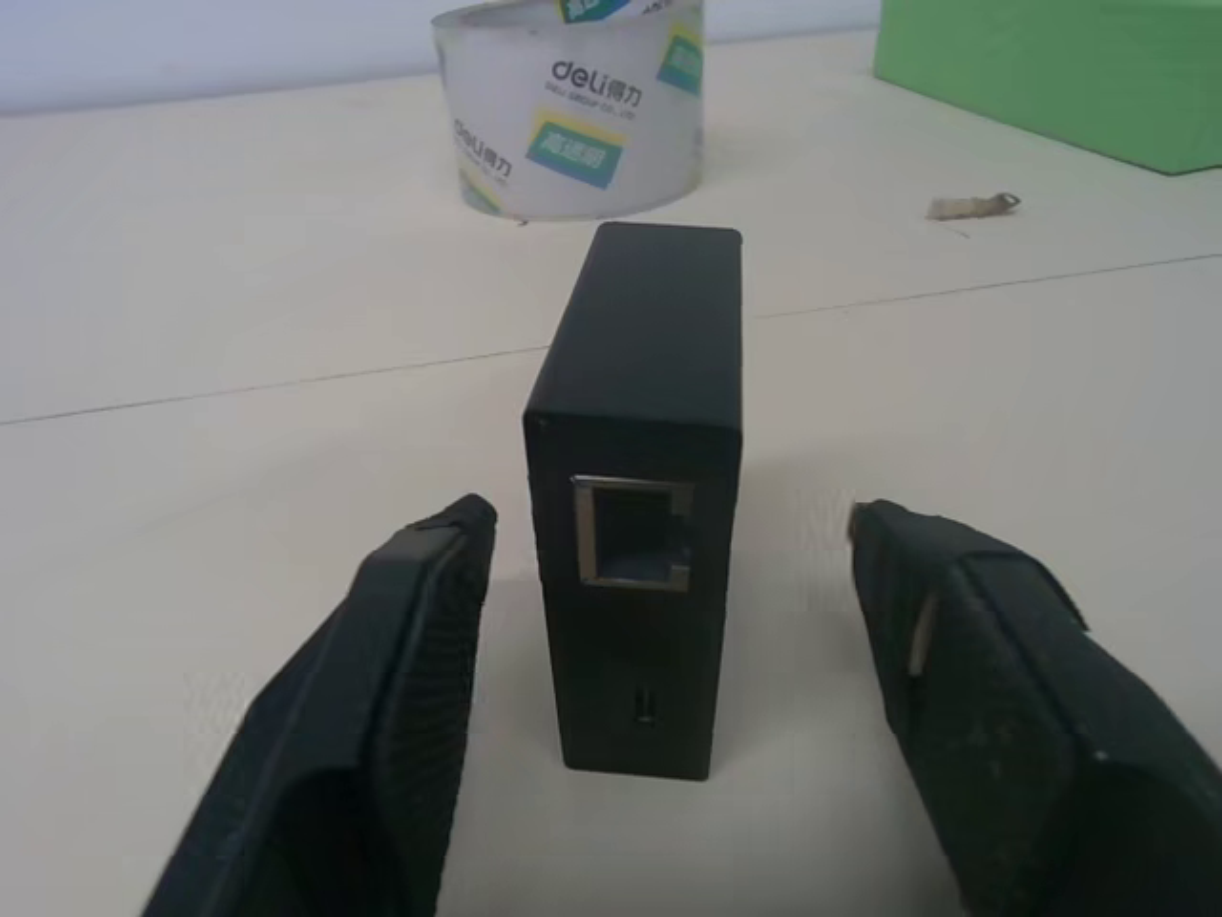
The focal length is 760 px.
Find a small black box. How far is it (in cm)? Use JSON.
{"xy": [634, 411], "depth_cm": 7.4}
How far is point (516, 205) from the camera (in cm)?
27.6
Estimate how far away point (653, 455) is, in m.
0.08
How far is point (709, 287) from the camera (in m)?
0.10
